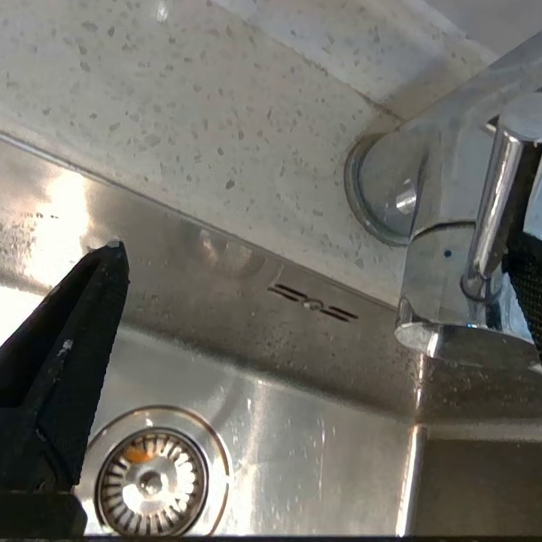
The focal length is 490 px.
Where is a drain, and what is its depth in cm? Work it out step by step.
Position in the image: (152, 479)
Endpoints: (97, 482), (206, 482)
Span in the image = 206 - 97 = 109 px
Real span ≈ 8.3 cm
Distance from the camera = focal length × real span / span in the image = 490 × 8.3 / 109 = 37.3 cm
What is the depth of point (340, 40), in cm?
21.3
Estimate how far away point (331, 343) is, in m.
0.305
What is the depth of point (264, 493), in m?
0.416
